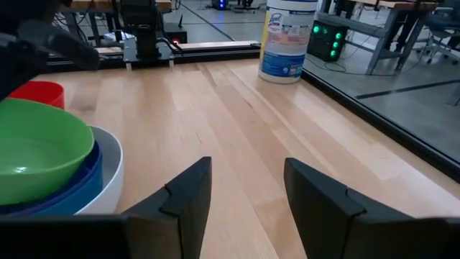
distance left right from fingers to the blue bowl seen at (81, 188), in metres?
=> 0.140 m left.
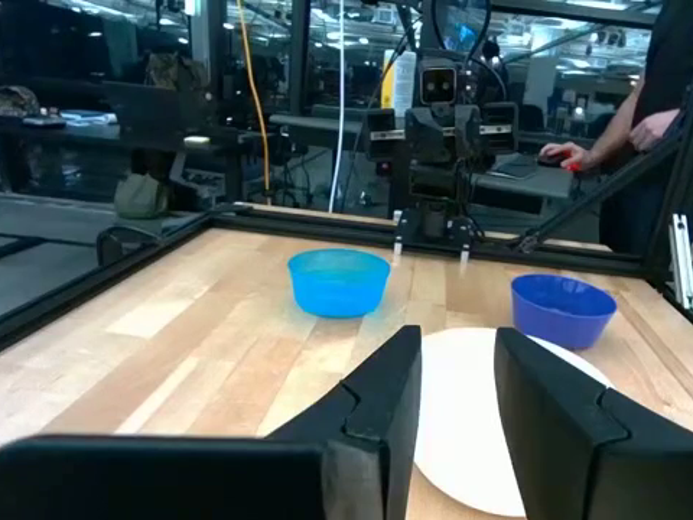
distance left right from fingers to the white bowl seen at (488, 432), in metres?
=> 0.047 m right.
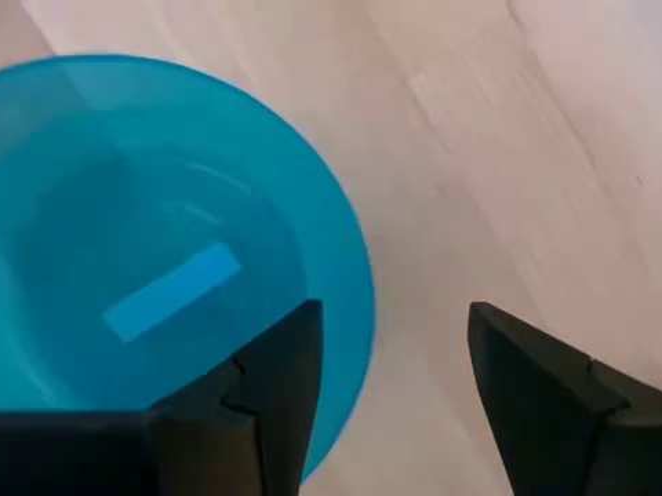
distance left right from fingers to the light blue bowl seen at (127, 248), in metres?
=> 0.085 m left.
